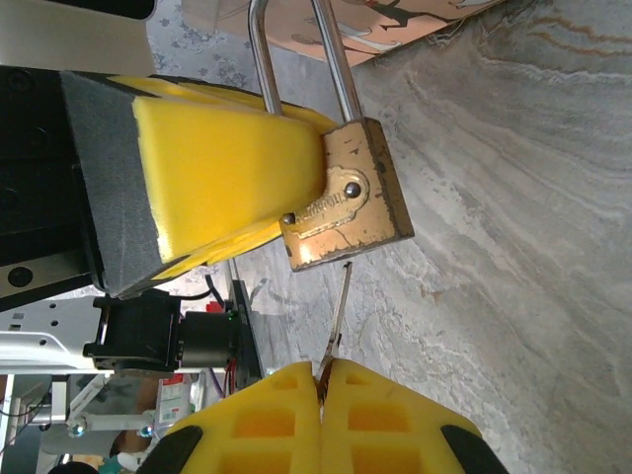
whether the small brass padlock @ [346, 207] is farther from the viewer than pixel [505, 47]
No
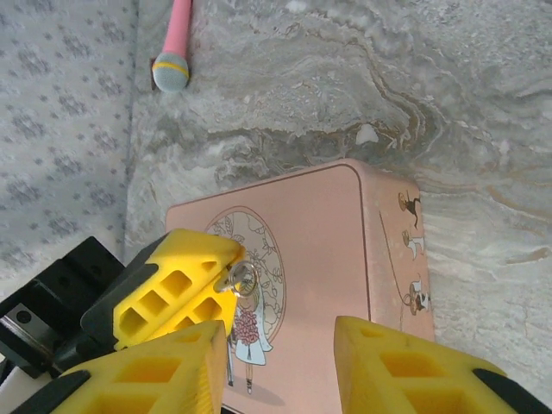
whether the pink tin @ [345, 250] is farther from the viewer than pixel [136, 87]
No
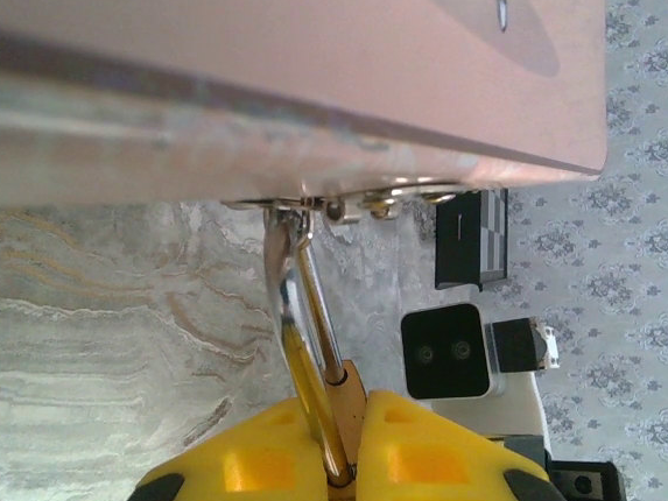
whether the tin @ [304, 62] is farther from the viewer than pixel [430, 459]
No
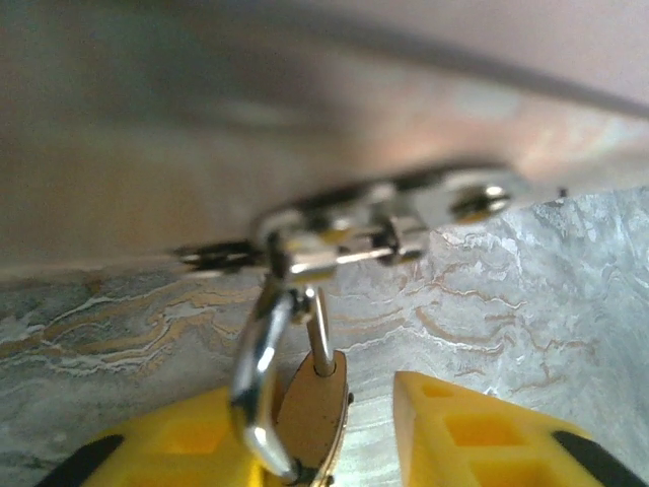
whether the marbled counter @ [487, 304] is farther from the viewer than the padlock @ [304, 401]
Yes
